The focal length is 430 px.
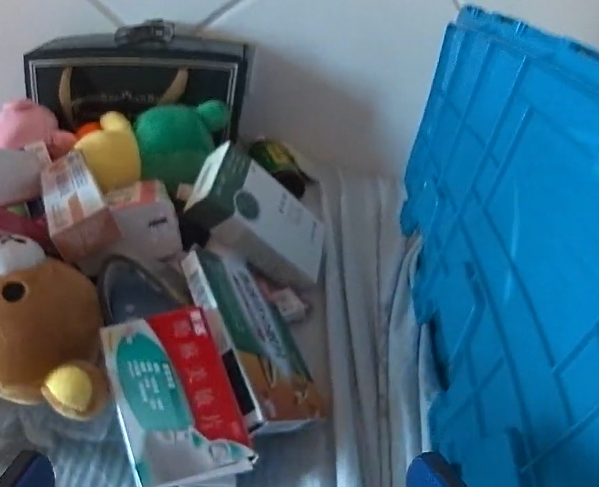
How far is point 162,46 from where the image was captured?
0.48 metres

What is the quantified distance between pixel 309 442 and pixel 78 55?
50.8 cm

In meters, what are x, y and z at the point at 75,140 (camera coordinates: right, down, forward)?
(-0.242, -0.125, 0.423)

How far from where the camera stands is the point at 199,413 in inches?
9.27

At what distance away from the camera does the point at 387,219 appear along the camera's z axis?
1.960ft

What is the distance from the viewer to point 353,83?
2.095 feet

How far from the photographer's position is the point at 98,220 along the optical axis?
0.28 metres

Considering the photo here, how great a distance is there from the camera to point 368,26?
1.910 feet

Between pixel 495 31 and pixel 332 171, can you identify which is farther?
pixel 332 171

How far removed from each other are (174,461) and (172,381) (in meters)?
0.05

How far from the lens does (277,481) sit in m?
0.27

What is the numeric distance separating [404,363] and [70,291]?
278 millimetres

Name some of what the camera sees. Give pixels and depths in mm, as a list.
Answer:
- cartons (184, 390): 240 mm

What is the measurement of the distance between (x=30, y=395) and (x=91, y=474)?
0.303 ft

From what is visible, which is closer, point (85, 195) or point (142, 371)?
point (142, 371)

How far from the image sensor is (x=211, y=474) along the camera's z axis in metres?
0.22

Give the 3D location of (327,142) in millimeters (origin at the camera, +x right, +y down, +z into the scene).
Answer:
(49, -167, 697)

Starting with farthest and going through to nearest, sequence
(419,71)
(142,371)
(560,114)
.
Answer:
(419,71), (142,371), (560,114)
